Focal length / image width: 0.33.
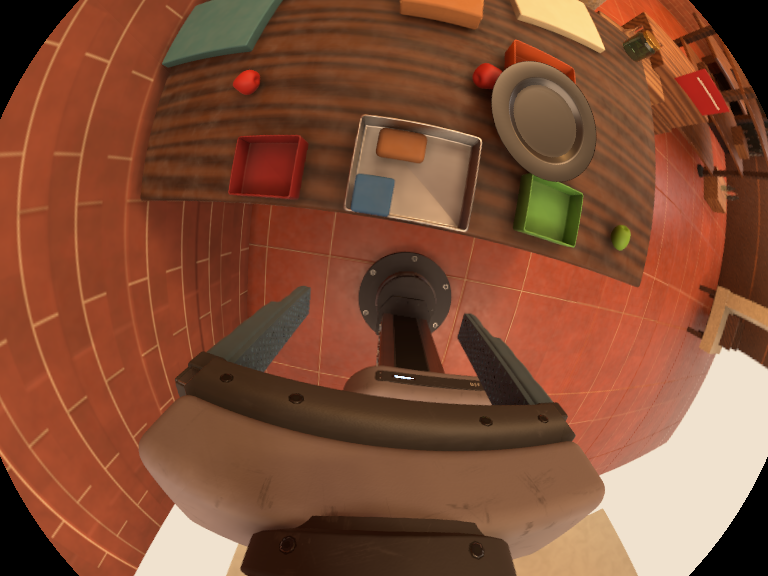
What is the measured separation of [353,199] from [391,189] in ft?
0.19

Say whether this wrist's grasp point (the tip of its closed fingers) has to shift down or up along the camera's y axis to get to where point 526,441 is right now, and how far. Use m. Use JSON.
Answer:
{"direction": "down", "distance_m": 0.025}

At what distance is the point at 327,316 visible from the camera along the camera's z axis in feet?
4.46

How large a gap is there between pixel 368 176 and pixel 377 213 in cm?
5.9

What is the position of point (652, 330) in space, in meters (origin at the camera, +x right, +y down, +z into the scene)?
(2.492, 0.394, 1.363)

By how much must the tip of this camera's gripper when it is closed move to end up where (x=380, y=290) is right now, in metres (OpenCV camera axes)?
(-0.018, -0.010, 0.984)

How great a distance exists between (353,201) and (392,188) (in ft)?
0.20

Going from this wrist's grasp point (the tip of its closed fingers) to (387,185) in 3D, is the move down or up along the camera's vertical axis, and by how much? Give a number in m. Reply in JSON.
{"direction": "up", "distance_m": 0.174}

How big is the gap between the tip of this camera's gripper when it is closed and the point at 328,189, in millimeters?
340

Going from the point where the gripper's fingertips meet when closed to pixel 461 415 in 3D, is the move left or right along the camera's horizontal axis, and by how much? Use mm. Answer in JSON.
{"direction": "right", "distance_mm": 22}

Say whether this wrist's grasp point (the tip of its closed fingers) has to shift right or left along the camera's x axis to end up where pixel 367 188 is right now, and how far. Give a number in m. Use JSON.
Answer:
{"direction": "left", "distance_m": 0.027}

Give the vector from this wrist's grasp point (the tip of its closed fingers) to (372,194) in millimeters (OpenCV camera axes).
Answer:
(-19, -161, 152)

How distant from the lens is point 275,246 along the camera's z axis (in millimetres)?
1261

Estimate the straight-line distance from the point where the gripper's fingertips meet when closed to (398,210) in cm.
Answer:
30.0

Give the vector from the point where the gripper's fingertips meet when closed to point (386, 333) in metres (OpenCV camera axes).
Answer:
(0.008, 0.155, 0.762)

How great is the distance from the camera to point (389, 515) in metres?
0.04

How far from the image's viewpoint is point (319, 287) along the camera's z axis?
1316 millimetres

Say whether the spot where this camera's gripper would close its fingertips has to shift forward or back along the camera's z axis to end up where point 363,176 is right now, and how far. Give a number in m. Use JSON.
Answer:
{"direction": "forward", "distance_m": 0.145}

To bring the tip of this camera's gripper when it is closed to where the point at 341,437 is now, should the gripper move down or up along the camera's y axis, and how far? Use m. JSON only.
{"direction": "down", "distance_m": 0.017}

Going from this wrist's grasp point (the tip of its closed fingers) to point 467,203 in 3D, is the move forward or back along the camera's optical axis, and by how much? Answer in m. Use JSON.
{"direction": "forward", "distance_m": 0.218}
